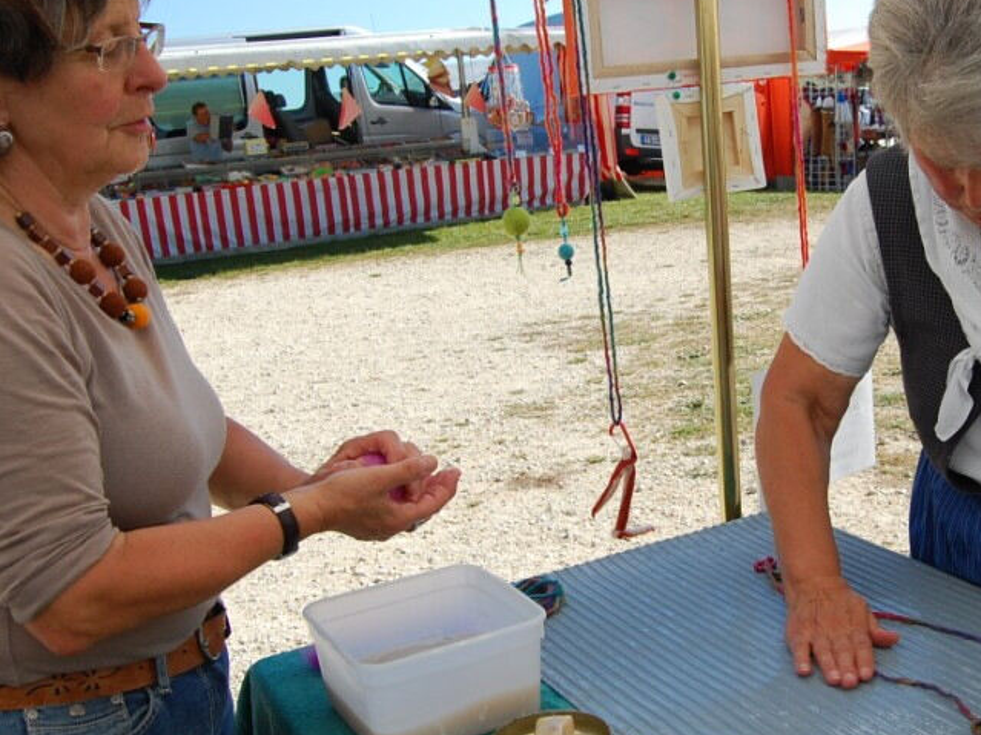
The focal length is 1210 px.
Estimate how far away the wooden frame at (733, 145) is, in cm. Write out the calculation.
Edge pixels: (686, 88), (700, 195)
Real span: about 20.6 cm
Span in the image = sqrt((700 - 686)^2 + (195 - 88)^2) = 108 px
Distance = focal length * real span / span in the image = 1210 * 20.6 / 108 = 230.8 cm
